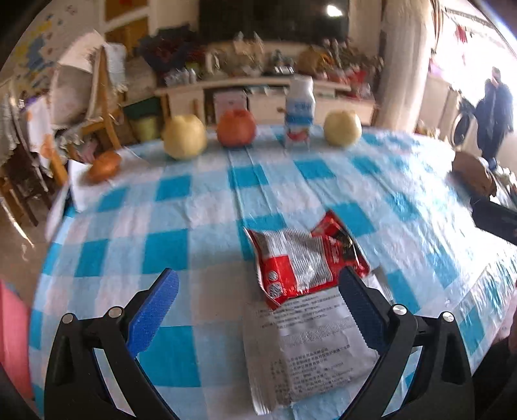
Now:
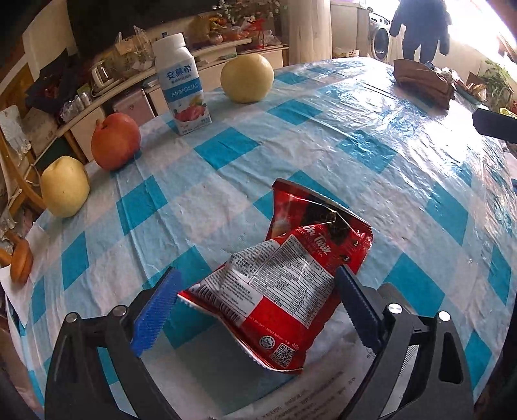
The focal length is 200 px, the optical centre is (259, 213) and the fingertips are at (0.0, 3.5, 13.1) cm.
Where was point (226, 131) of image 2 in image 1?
[317, 159]
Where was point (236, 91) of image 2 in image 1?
[331, 135]
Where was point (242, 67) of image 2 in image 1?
[342, 120]
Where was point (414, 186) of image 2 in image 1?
[424, 239]
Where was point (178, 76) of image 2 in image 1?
[301, 109]
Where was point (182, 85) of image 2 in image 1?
[301, 116]
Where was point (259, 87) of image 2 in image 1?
[347, 138]
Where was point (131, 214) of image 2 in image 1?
[238, 179]
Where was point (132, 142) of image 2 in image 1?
[250, 136]
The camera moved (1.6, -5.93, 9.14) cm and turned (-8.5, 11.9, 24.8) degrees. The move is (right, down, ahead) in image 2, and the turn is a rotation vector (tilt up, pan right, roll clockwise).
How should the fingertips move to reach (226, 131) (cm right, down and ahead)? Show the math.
Match in image 1: (317, 159)
Lens distortion: too large to triangulate
Depth by eye ≈ 22.6 cm
Right of the camera ≈ -4.0 cm
Down from the camera ≈ -10.1 cm
Offset = (right, down, depth) − fingertips = (-4.0, -10.1, 22.6) − (0.0, 3.5, 13.1) = (-4.0, -13.6, 9.5) cm
Between the fingers? no
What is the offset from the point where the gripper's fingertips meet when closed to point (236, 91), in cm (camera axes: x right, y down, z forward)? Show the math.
Match in image 1: (331, 135)
Lens distortion: too large to triangulate
Depth by eye ≈ 24.5 cm
Right of the camera ≈ -3.4 cm
Down from the camera ≈ -17.5 cm
Offset = (right, down, depth) − fingertips = (-3.4, -17.5, 24.5) − (0.0, 3.5, 13.1) = (-3.4, -21.0, 11.4) cm
Between the fingers? no
